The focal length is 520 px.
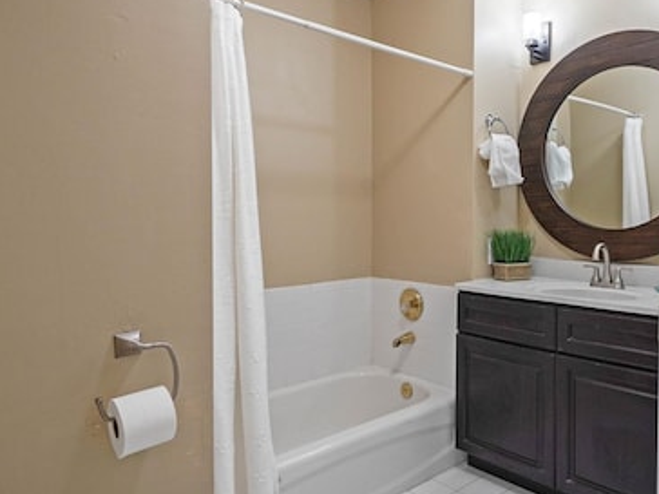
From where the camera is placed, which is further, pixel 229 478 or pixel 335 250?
pixel 335 250

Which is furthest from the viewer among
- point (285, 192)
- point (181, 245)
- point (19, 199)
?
point (285, 192)

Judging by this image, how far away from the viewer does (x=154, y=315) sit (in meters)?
1.43

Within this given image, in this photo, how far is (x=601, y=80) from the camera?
7.61 ft

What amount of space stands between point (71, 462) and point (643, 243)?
2233 millimetres

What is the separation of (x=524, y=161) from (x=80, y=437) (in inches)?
88.8

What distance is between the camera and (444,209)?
2.68 m

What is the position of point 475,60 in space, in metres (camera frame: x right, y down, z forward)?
(0.74, -0.94, 2.51)

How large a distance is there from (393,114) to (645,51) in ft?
4.43

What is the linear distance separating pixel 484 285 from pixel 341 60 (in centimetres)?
152

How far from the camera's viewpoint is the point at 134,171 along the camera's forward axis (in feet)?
4.49

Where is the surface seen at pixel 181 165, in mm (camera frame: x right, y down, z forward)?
(-370, -217, 1442)

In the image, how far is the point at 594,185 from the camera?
238 cm

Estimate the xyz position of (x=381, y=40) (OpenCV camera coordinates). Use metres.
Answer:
(0.32, -1.23, 3.03)

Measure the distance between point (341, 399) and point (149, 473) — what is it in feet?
5.32

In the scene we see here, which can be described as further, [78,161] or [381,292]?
[381,292]

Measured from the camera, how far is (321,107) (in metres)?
2.92

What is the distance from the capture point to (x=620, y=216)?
7.50ft

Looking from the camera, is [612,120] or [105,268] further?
[612,120]

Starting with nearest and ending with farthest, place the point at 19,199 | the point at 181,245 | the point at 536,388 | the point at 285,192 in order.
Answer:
the point at 19,199 < the point at 181,245 < the point at 536,388 < the point at 285,192

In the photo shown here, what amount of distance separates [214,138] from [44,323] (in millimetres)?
725

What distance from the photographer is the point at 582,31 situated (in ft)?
7.81

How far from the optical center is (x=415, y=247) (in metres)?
2.88
